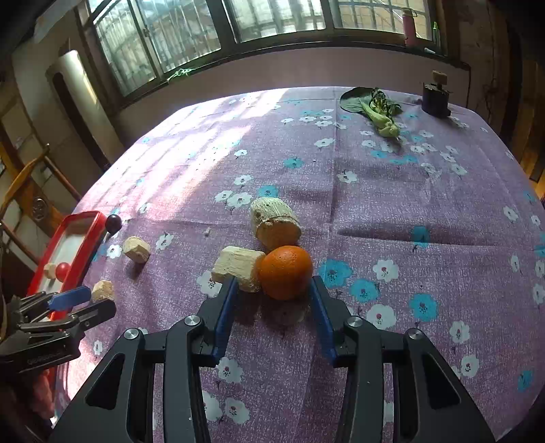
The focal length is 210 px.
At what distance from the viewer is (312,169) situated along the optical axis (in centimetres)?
22.1

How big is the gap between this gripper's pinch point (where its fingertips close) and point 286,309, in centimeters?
2.2

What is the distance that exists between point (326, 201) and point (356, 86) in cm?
102.6

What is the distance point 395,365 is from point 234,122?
0.425 meters

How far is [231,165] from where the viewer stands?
26.3 cm

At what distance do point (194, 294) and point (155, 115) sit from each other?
67.47 inches

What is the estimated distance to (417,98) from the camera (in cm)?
30.5

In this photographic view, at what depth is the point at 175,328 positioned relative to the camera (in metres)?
0.071

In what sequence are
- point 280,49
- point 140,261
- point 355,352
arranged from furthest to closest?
point 280,49 > point 140,261 > point 355,352

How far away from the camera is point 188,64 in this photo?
3.459ft

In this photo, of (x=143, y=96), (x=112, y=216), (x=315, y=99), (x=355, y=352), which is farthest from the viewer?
(x=143, y=96)

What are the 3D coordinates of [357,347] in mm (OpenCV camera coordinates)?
(32, 44, 63)

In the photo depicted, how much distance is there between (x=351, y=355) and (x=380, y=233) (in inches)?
4.52

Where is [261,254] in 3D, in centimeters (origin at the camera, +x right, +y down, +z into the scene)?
(-0.6, 1.8, 13.7)

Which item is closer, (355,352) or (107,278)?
(355,352)

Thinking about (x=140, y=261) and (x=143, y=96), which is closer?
(x=140, y=261)

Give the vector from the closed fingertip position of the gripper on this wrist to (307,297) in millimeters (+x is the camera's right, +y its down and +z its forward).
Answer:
(24, 11, 6)

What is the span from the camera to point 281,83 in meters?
0.951

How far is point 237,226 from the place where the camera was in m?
0.190

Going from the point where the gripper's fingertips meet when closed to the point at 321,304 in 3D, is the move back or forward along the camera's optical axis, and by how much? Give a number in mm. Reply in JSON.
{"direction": "back", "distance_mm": 37}

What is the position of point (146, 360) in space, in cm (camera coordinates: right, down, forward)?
(-5.0, 5.4, 6.1)

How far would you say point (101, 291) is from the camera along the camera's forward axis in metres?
0.155

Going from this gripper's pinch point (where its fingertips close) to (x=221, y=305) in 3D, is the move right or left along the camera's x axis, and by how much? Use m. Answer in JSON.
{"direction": "left", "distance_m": 0.024}

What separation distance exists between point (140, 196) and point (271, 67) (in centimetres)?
103.2

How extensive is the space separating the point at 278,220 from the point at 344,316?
8.2 centimetres

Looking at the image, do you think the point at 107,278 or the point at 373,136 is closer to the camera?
the point at 107,278

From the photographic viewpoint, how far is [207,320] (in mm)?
81
